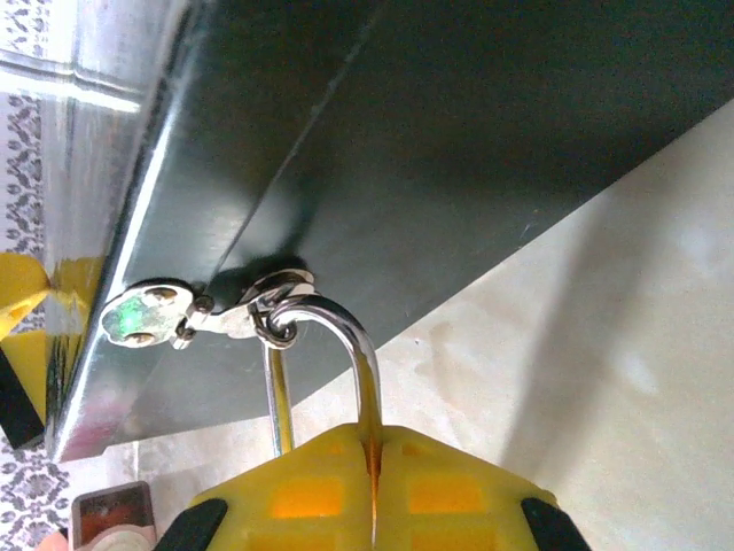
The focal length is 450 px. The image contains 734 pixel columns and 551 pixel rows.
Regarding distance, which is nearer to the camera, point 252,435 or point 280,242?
point 280,242

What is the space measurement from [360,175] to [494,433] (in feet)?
0.257

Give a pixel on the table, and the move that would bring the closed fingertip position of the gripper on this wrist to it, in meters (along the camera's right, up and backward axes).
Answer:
(642, 369), offset (0.053, 0.018, 0.006)

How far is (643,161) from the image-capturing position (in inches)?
3.44

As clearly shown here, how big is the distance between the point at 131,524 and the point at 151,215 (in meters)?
0.403

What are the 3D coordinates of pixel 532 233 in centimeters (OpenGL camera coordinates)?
(3.8, 1.1, -10.3)

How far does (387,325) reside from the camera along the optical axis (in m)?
0.131

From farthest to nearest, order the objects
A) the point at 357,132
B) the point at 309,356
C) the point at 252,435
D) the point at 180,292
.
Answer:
the point at 252,435, the point at 309,356, the point at 180,292, the point at 357,132

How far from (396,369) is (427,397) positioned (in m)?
0.015

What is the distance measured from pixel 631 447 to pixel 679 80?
67mm

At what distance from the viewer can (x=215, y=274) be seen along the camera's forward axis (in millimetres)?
81

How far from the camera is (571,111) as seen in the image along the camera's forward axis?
6.8cm

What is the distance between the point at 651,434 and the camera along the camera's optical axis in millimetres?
86

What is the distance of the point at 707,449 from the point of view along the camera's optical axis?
0.079 m

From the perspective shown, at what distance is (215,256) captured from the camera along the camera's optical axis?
0.076 meters

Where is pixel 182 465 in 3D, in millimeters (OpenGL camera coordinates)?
(-130, -131, -317)

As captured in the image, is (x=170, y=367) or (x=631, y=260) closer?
(x=631, y=260)

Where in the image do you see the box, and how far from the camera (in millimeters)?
(482,126), 66 millimeters

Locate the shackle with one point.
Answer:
(312, 303)

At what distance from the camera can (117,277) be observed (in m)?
0.074

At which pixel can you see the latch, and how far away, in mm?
[148, 315], 83 mm
